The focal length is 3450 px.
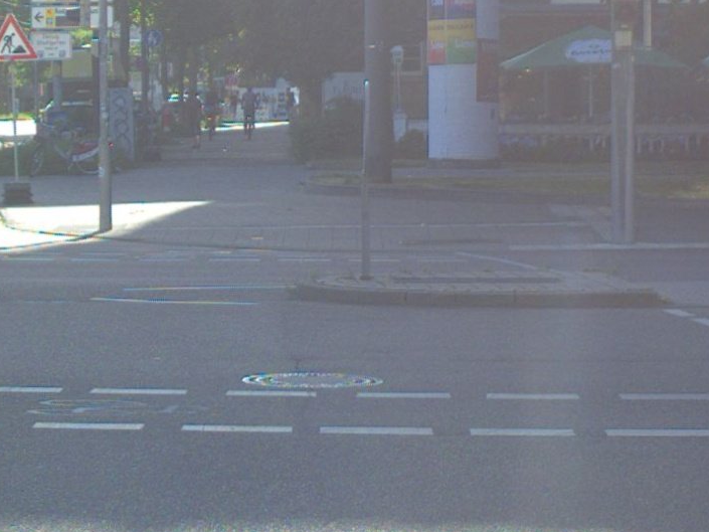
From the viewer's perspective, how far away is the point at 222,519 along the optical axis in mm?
13105

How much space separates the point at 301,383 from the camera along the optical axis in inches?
742

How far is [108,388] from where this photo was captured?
728 inches

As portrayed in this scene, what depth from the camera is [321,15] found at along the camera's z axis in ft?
237

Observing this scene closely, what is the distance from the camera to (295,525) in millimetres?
12908

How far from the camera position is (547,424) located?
17.0 m

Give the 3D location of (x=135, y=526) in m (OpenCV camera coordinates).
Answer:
(-0.82, 0.96, 12.87)

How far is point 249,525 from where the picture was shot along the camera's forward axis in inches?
509

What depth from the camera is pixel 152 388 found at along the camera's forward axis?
60.6ft

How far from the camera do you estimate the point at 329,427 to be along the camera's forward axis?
656 inches
